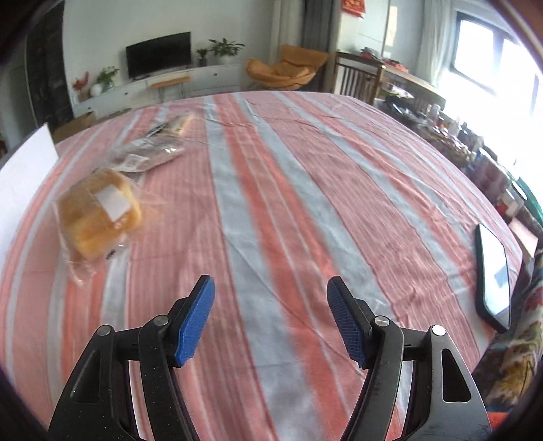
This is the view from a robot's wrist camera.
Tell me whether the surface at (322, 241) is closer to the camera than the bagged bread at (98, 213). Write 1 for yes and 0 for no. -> 0
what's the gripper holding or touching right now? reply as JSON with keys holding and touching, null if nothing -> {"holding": null, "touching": null}
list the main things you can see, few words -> striped cloth, clear plastic packages, phone-like device, orange-tan chair, TV, plants, window
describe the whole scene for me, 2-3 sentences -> A table with a red, white and blue-grey striped covering fills most of the view, with a few clear plastic packages on its left side and a dark phone-like device at the right edge. Black gripper fingers come in from the bottom. Behind the table is a room with a tan-orange chair, a dark screen, some plants and bright windows.
